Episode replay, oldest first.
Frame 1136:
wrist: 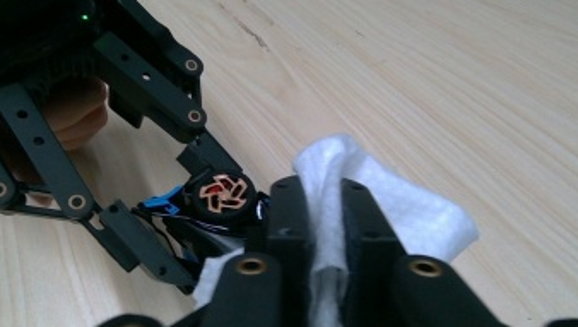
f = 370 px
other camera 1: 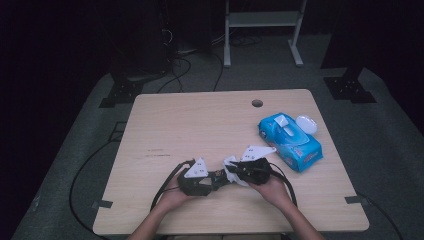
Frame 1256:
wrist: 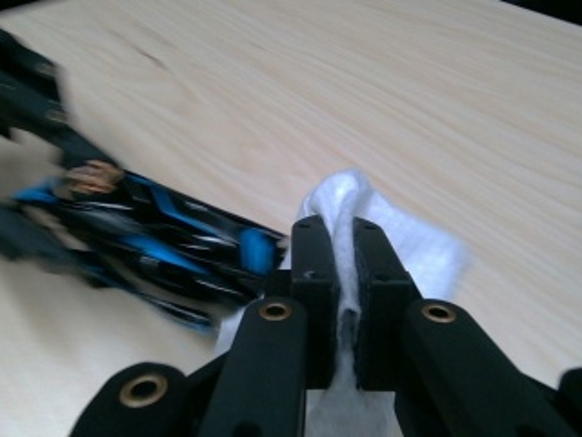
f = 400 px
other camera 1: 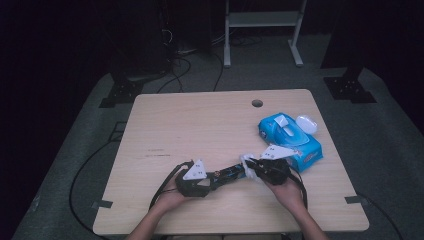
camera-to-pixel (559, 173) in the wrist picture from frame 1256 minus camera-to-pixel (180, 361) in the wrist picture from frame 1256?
Along the viewing axis, pixel (559, 173) in the wrist picture from frame 1256 lies beyond pixel (180, 361) in the wrist picture from frame 1256 by 7.4 cm.
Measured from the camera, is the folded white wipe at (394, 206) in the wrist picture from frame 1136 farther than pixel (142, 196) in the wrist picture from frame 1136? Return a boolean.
False
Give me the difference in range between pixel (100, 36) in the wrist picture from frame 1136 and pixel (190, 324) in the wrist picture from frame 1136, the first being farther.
Pixel (100, 36) in the wrist picture from frame 1136 sits deeper in the scene than pixel (190, 324) in the wrist picture from frame 1136, by 7.9 cm.
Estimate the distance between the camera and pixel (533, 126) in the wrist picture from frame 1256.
Relative to the camera, pixel (533, 126) in the wrist picture from frame 1256 sits at a depth of 27.6 cm.
